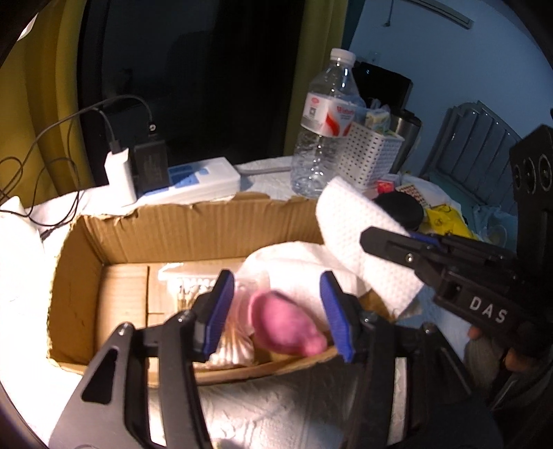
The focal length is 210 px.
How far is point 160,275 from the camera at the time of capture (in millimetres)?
173

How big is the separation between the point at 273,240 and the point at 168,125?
1.974 feet

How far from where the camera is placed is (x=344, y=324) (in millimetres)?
74

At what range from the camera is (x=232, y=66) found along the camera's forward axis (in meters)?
0.57

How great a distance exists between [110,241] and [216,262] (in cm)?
11.0

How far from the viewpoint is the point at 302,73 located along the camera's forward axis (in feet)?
2.21

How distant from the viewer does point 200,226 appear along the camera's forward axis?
0.581 feet

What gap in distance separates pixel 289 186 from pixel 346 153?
141 mm

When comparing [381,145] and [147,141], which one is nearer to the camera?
[147,141]

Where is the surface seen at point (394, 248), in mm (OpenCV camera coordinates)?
(71, 15, 111)

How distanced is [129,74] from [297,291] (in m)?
0.67

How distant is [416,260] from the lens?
94 millimetres

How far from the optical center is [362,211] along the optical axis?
0.462ft

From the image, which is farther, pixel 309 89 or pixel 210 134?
pixel 210 134

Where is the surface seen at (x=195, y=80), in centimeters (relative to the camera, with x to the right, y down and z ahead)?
(-25.4, -45.6, 53.3)

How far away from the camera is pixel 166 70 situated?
443 millimetres

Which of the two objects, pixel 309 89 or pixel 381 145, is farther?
pixel 381 145
